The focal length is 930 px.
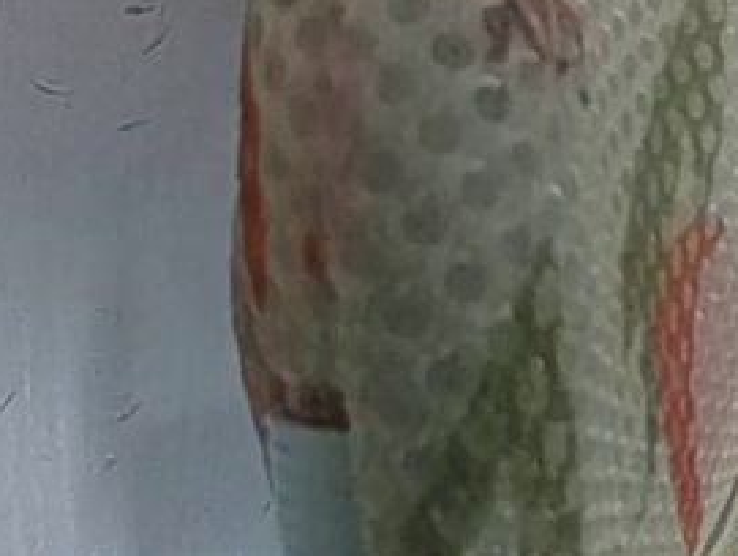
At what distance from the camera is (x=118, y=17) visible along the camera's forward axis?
5.17 inches

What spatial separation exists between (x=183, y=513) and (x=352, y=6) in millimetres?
154

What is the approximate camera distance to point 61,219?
0.14m

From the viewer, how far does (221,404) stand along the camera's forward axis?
18.9 cm

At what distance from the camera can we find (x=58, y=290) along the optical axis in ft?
0.47

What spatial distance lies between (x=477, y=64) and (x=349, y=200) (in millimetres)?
12

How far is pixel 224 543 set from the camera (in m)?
0.21

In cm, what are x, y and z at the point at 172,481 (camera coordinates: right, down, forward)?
(-4.0, 4.1, 18.4)

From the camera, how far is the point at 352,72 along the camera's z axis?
0.06 metres

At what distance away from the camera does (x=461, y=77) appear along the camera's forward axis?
0.06m

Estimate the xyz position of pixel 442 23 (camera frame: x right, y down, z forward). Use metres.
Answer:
(0.004, -0.016, 0.058)

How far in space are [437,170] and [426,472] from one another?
0.068 ft

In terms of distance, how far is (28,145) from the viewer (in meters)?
0.13

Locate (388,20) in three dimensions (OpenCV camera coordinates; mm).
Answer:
(1, -16, 58)

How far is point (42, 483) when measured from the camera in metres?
0.15
